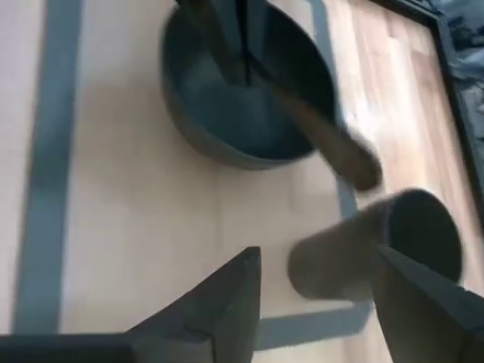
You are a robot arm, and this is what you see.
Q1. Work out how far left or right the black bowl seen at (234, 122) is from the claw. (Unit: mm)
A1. 59 millimeters to the left.

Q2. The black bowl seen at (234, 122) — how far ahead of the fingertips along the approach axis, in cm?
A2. 24 centimeters.

